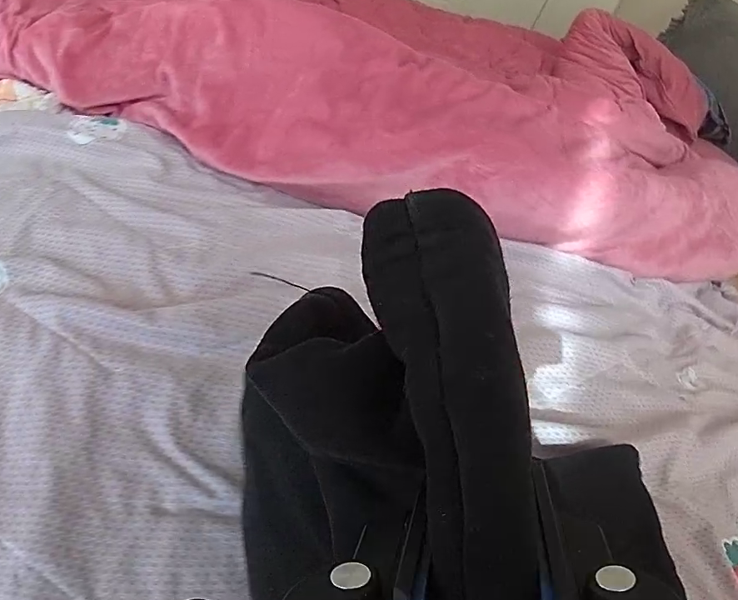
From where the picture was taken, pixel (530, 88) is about 27.4 inches away.
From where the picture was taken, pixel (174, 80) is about 18.0 inches away.
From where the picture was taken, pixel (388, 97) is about 16.9 inches away.
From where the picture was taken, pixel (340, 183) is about 16.6 inches away.
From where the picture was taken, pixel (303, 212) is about 16.5 inches away.
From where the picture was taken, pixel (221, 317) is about 12.6 inches away.
